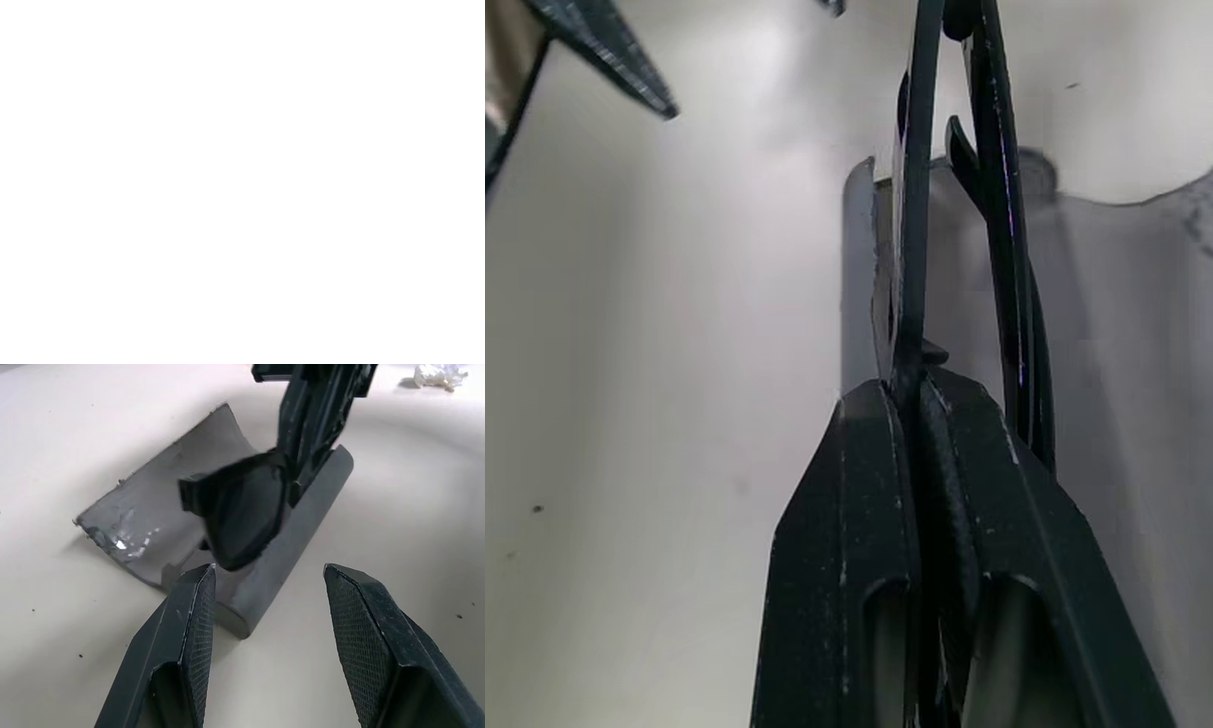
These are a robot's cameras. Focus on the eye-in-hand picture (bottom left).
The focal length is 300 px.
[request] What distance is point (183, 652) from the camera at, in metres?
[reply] Approximately 0.062m.
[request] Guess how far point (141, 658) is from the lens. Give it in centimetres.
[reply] Approximately 6.2cm.
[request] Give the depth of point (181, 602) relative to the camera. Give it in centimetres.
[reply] Approximately 7.4cm.
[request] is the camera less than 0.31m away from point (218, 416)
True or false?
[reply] True.
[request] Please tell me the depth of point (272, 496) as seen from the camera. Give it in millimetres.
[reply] Approximately 150mm.
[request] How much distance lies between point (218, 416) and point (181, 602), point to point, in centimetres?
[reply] Approximately 19.8cm.
